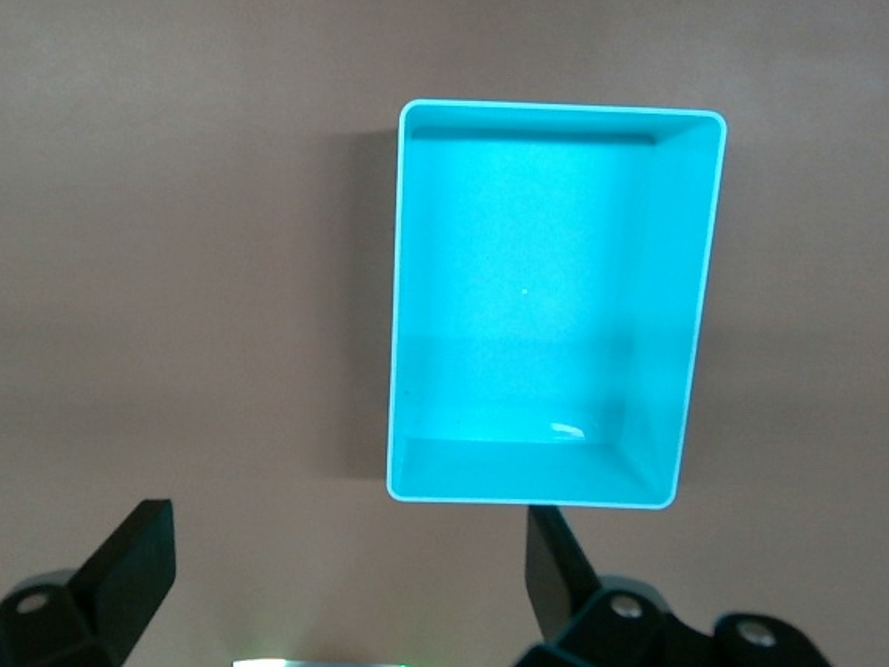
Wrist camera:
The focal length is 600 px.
Ignoring sideways offset, the bin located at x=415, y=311 is ahead of the fingertips along the gripper's axis by forty centimetres.
Measured left/right from the fingertips, the bin sits three centimetres to the right.
